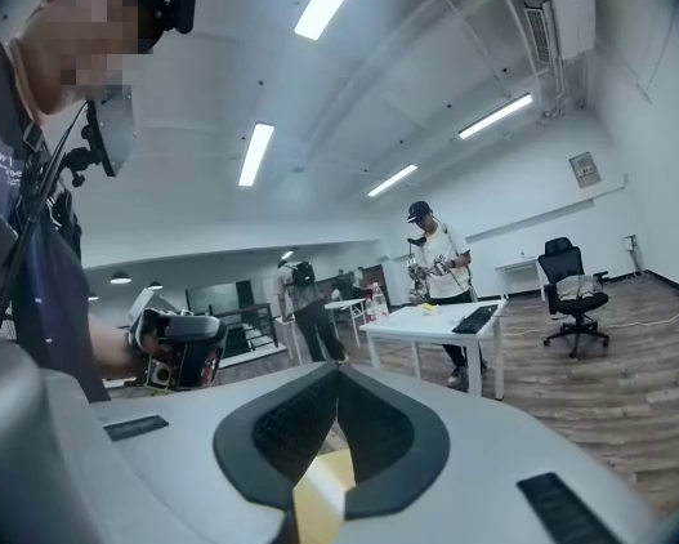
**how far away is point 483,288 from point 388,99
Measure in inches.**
About 181.1 inches.

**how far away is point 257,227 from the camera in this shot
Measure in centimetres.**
It's about 425.2 centimetres away.

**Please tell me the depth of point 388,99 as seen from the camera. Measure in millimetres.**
2514 millimetres or so.

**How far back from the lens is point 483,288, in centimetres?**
Close to 426.4 centimetres.

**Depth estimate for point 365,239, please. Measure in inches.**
The camera is 238.7 inches from point 365,239.

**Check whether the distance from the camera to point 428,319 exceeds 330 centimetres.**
no

